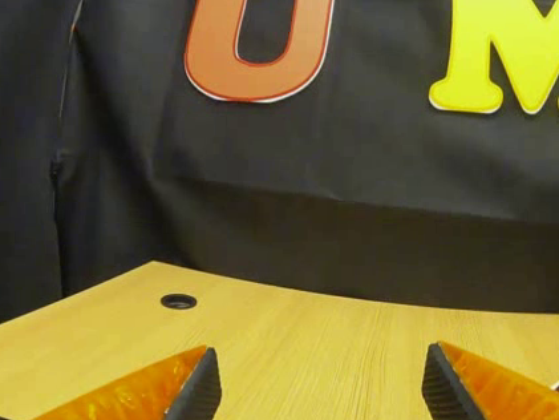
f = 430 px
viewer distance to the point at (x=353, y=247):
0.620 meters
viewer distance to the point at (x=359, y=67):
0.588 meters
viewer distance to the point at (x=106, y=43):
0.649 meters
